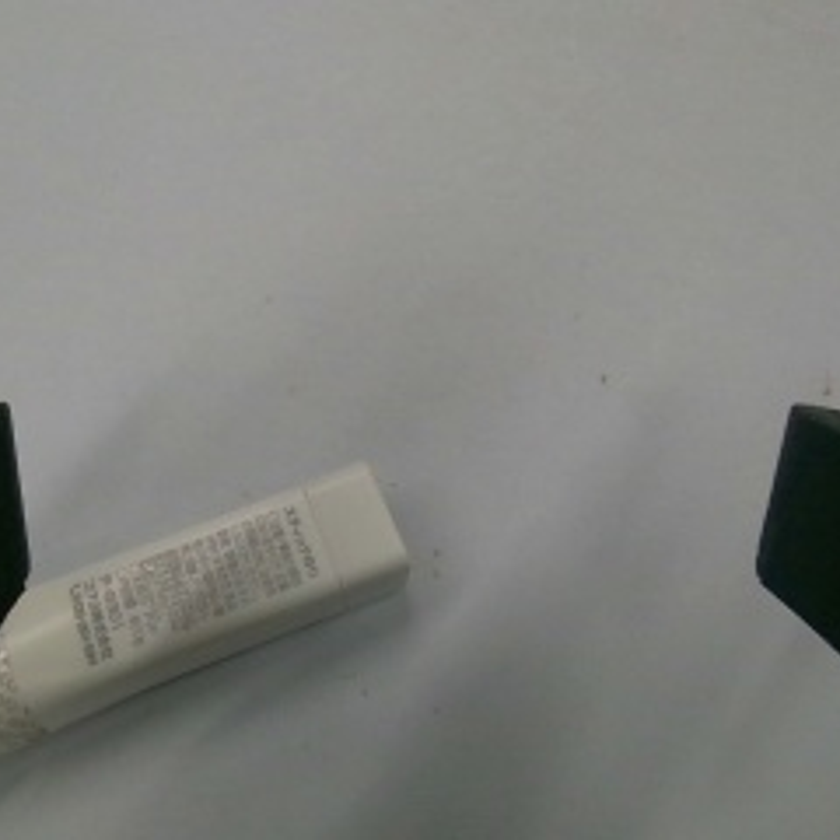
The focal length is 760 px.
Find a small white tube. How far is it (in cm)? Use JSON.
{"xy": [141, 617], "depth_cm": 12.0}
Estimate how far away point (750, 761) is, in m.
0.125
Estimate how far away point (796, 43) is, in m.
0.181
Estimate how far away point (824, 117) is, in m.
0.172
